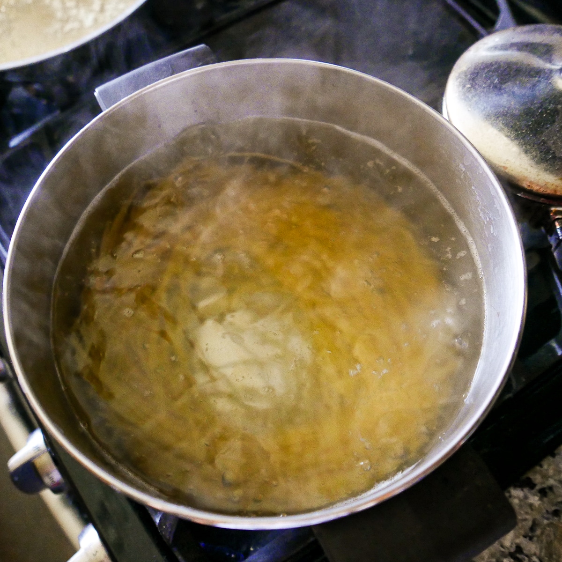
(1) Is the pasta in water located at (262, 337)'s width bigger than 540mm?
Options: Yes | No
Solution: No
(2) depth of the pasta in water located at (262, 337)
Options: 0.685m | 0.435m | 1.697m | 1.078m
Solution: 0.435m
